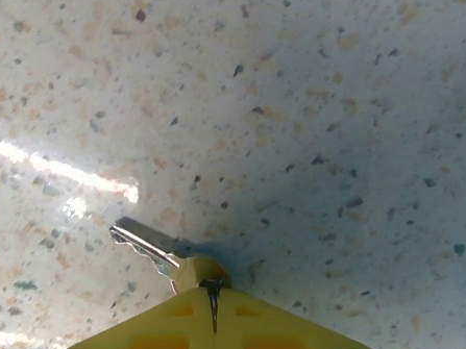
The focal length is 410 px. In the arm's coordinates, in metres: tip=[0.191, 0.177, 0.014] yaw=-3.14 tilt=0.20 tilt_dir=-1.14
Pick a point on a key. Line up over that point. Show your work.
Key: at (144, 244)
Spot straight below the gripper: (217, 295)
Offset right in the picture ~ -0.018 m
Offset up in the picture ~ 0.014 m
Picture right, in the arm's axes = (cos(yaw), sin(yaw)) = (cos(-3.14), sin(-3.14)) = (-1.000, -0.002)
Picture up, in the arm's axes = (-sin(yaw), cos(yaw)) = (0.002, -1.000)
Move = offset right * picture right + offset up * picture up = -0.018 * (-1.000, -0.002) + 0.014 * (0.002, -1.000) = (0.018, -0.014) m
New position = tip + move = (0.191, 0.177) + (0.018, -0.014) = (0.209, 0.163) m
Length of the move = sqrt(0.018**2 + (-0.014)**2) = 0.023 m
Lined up before moving (within 0.02 m)? 0.023 >= 0.02, so no
